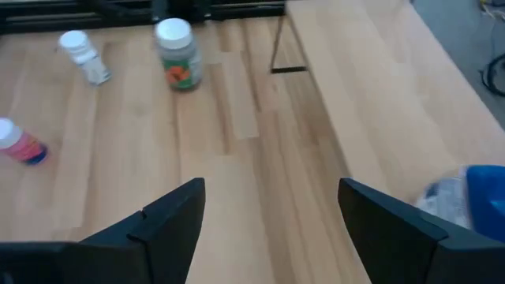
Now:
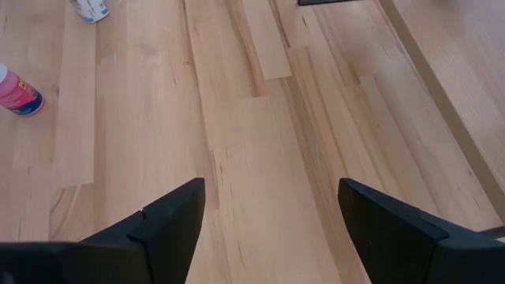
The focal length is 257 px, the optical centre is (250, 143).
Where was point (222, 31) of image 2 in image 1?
[204, 95]
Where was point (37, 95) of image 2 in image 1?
[43, 150]
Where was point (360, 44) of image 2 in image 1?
[321, 110]
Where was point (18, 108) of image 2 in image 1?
[27, 161]
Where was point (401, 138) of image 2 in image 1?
hidden
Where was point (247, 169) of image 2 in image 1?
[213, 219]
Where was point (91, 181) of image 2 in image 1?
[80, 225]
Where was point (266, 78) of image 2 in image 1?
[237, 138]
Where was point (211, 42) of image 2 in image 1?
[194, 106]
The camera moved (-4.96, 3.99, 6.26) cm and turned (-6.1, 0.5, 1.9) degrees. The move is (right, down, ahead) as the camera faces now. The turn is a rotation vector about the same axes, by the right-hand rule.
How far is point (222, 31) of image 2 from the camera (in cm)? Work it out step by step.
Same point in image 1: (204, 95)
Lens distortion: small
With the camera's turn undone = (204, 95) rotated by (6.1, -0.5, -1.9) degrees = (198, 68)
Shift in y = 68 - 31 = 37 px
Pixels from centre = 68 - 143 = -75 px
Depth = (focal length * move down - pixels from centre * move ahead) / shift = (257 * 3.99 - (-75) * 6.26) / 37 = (1025.43 - (-469.5)) / 37 = 1494.93 / 37 = 40.4 cm
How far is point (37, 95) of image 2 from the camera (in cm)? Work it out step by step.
Same point in image 1: (43, 150)
Lens distortion: small
With the camera's turn undone = (43, 150) rotated by (6.1, -0.5, -1.9) degrees = (39, 130)
Shift in y = 130 - 95 = 35 px
Pixels from centre = 130 - 143 = -13 px
Depth = (focal length * move down - pixels from centre * move ahead) / shift = (257 * 3.99 - (-13) * 6.26) / 35 = (1025.43 - (-81.38)) / 35 = 1106.81 / 35 = 31.6 cm
